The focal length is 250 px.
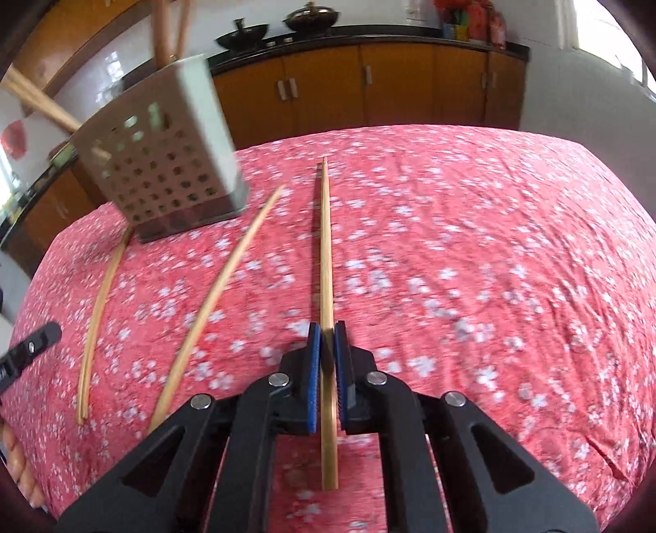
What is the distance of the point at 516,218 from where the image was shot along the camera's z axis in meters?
0.165

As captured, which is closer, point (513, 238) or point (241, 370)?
point (241, 370)

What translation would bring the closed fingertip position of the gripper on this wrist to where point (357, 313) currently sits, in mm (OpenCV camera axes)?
(15, -11, 7)

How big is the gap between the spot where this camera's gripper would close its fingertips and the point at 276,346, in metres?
0.029

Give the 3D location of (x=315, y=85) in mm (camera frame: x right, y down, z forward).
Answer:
(-60, -881, 1000)

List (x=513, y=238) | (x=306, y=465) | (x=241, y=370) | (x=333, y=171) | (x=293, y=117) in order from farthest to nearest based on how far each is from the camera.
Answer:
(x=293, y=117) > (x=333, y=171) > (x=513, y=238) > (x=241, y=370) > (x=306, y=465)

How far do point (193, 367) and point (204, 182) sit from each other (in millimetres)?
139

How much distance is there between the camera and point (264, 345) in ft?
0.427

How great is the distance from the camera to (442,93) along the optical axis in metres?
1.057

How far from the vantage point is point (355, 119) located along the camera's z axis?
3.851 ft

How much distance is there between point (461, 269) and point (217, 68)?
1.309 m

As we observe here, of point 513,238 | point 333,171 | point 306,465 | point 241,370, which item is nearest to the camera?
point 306,465

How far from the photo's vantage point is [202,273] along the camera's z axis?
0.560 ft

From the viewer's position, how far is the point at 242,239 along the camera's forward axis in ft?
0.602

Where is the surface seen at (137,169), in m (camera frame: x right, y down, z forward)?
(-0.155, -0.079, 0.153)

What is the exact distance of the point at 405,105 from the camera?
1121 mm

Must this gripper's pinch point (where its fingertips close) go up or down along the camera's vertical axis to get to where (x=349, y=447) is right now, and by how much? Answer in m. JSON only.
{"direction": "down", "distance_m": 0.045}

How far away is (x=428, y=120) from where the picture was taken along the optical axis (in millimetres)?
1196

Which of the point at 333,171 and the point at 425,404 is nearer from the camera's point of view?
the point at 425,404

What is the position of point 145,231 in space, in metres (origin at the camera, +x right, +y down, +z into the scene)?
(-0.182, -0.035, 0.204)

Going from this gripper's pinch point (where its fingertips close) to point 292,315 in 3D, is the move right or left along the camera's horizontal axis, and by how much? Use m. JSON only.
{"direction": "left", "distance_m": 0.021}

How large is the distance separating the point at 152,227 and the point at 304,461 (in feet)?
0.762

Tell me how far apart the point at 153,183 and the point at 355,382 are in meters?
0.209

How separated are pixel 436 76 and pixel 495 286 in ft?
4.649

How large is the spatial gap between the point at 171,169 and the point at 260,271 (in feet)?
0.367

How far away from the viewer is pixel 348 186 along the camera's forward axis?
212 mm

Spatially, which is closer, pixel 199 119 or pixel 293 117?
pixel 199 119
